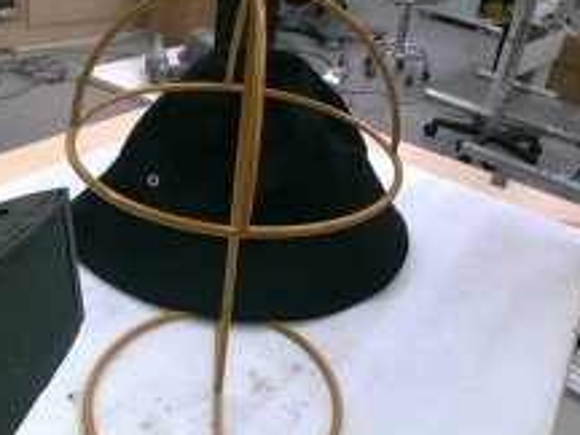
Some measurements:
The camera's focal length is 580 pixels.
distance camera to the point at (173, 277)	45 cm.
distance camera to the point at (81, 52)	297 cm.
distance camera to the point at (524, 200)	70 cm.
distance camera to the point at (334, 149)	48 cm.
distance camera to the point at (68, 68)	274 cm.
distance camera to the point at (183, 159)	48 cm.
